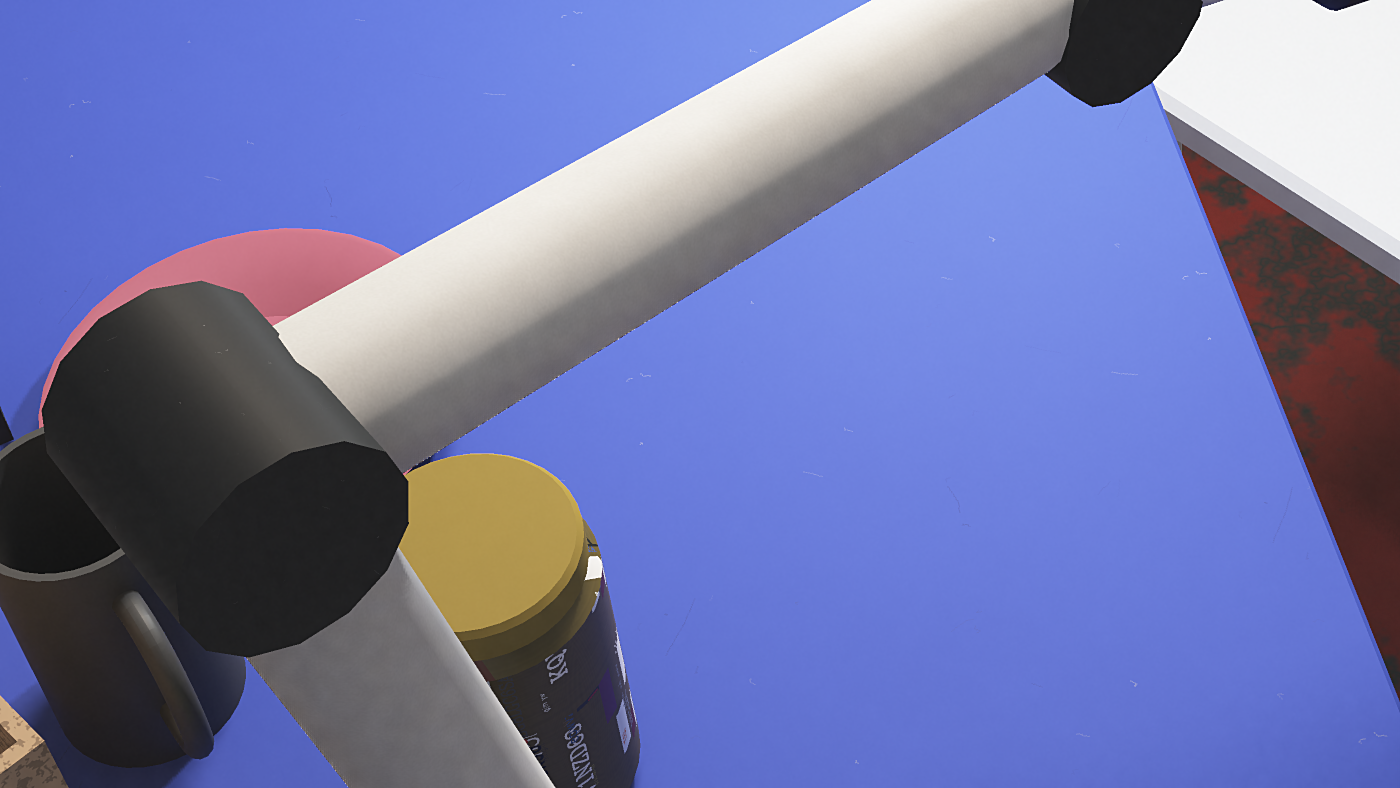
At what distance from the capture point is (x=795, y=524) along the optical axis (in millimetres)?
984

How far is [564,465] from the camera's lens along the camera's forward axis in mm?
1014

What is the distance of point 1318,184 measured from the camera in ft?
4.922

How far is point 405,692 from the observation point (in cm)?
59.5

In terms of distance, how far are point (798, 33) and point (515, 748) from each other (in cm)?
57.2

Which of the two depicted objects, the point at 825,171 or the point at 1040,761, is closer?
the point at 825,171

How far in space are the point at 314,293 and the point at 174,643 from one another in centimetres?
21.1

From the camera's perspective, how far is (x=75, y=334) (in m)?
1.063

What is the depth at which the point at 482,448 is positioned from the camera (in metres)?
1.024

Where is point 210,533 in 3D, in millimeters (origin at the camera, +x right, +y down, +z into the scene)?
(-94, 27, 513)

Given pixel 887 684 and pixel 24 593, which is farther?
pixel 887 684

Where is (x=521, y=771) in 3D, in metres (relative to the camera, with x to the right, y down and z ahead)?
(-0.043, 0.092, 0.654)

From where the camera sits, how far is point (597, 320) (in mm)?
600

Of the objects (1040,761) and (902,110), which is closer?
(902,110)

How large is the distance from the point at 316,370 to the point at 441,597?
0.282 meters

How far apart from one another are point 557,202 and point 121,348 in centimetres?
11.3

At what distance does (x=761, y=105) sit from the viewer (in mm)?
649
